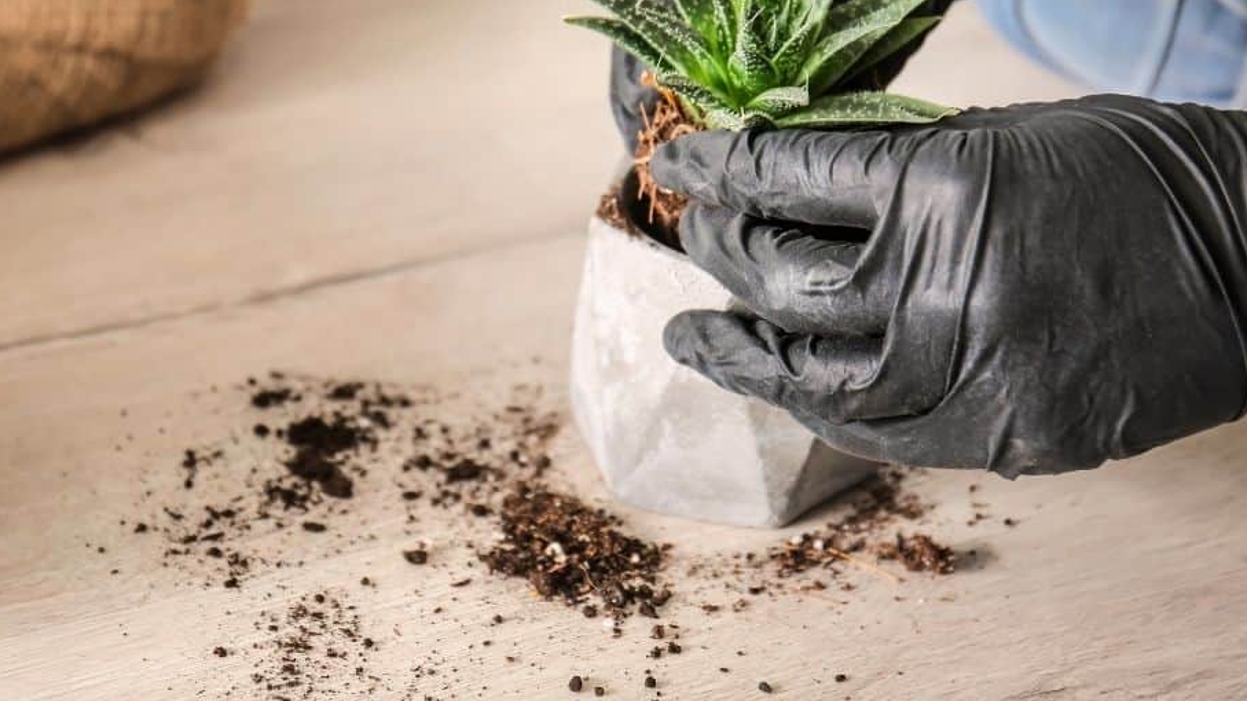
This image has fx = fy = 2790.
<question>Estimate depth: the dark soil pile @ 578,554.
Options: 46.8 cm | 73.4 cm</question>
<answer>73.4 cm</answer>
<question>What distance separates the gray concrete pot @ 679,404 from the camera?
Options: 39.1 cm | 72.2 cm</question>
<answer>72.2 cm</answer>
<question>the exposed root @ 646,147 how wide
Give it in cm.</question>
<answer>1.8 cm</answer>
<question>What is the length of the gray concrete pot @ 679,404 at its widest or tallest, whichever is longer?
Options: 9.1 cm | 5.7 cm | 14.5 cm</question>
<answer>9.1 cm</answer>
